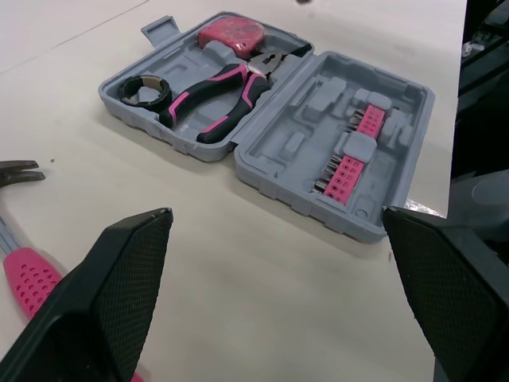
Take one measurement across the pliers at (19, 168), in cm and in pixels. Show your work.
True size ~ 1.5 cm
Edges: (18, 160), (22, 182)
Apparent size = sqrt((22 - 18)**2 + (182 - 160)**2) = 22 px
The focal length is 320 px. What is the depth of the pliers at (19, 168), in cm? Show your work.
Distance = focal length * true size / apparent size = 320 * 1.5 / 22 = 21.8 cm
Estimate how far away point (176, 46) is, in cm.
30.6
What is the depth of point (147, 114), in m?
0.240
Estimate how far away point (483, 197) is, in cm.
35.1
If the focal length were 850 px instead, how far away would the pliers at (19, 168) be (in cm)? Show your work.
Distance = focal length * true size / apparent size = 850 * 1.5 / 22 = 58.0 cm
